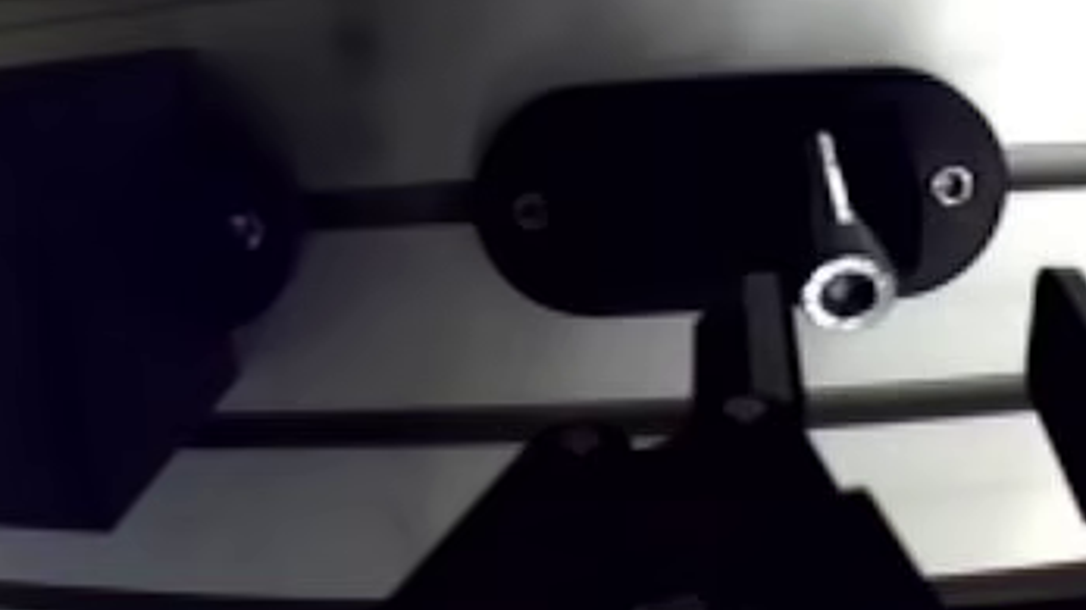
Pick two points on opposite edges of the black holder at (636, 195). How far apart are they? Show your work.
True span: about 10.4 cm
Opposite edges: (471, 198), (1006, 198)
Span in pixels = 1006 - 471 = 535 px
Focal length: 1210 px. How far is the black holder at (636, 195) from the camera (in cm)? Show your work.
Depth = focal length * true span / span in pixels = 1210 * 10.4 / 535 = 23.5 cm
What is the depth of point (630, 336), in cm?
24.9
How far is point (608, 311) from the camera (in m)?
0.236
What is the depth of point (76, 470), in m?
0.181
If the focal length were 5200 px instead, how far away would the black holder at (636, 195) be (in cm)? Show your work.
Depth = focal length * true span / span in pixels = 5200 * 10.4 / 535 = 101.1 cm
